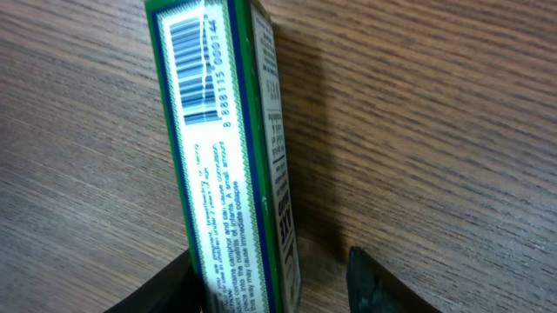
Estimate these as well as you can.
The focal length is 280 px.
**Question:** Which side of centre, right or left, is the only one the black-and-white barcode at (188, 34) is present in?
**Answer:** left

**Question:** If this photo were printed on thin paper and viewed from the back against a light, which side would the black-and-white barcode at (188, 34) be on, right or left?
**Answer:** right

